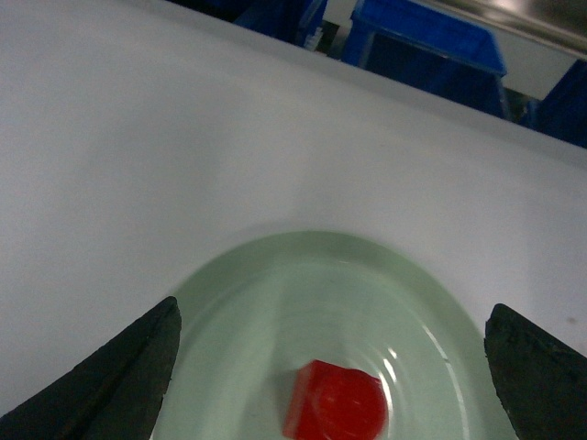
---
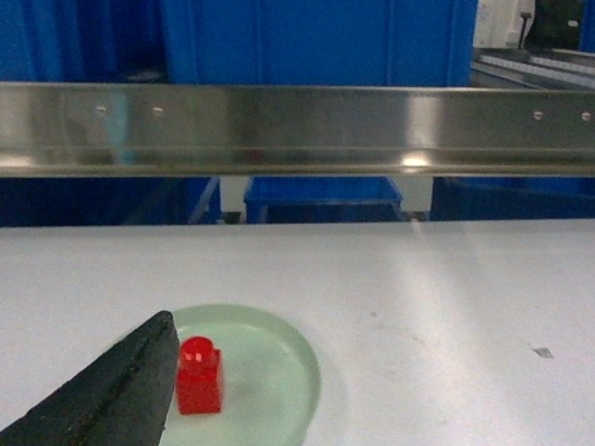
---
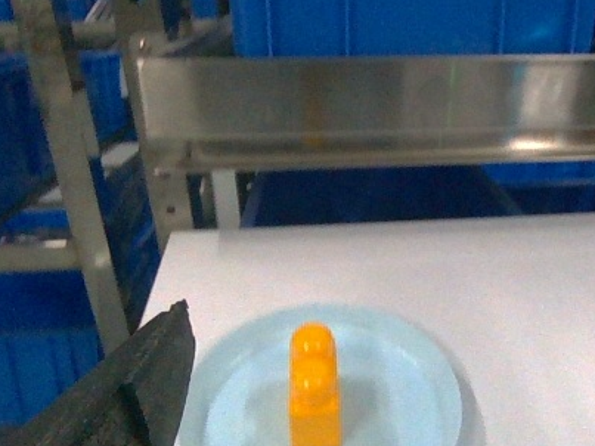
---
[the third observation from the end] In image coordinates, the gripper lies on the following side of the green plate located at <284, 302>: right.
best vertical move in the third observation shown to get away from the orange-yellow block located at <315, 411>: up
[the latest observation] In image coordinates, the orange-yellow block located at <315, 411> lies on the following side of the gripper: left.
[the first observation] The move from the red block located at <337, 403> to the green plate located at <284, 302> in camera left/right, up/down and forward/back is 0.8 inches left, 0.9 inches up and 2.6 inches forward.
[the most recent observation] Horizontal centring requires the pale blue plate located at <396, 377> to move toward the left.
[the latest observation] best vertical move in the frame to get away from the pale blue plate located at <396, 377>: up
